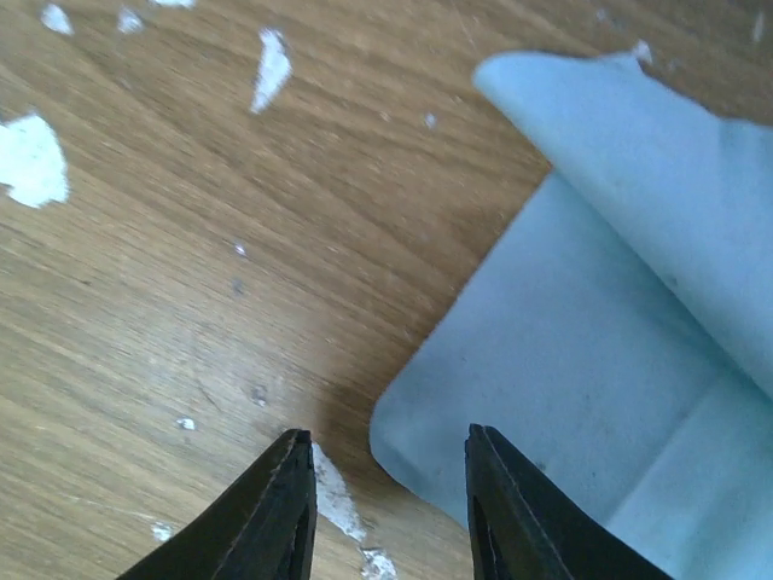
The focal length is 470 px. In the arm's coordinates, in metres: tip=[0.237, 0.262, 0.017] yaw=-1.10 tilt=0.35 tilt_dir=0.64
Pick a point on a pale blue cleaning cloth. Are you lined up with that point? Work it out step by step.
Pale blue cleaning cloth: at (608, 337)
Where the gripper would land: (392, 439)
Error right in the picture: about 0.044 m
Error up in the picture: about 0.022 m
Picture right, in the arm's axes = (cos(yaw), sin(yaw)) = (cos(-1.10), sin(-1.10)) = (0.454, -0.891)
Picture up, in the arm's axes = (-sin(yaw), cos(yaw)) = (0.891, 0.454)
Move = error right * picture right + error up * picture up = 0.044 * (0.454, -0.891) + 0.022 * (0.891, 0.454) = (0.040, -0.029) m
Goal = tip + move = (0.237, 0.262) + (0.040, -0.029) = (0.277, 0.233) m
Distance to move = sqrt(0.040^2 + (-0.029)^2) = 0.049 m
Lined up (within 0.02 m)? 0.049 >= 0.02, so no
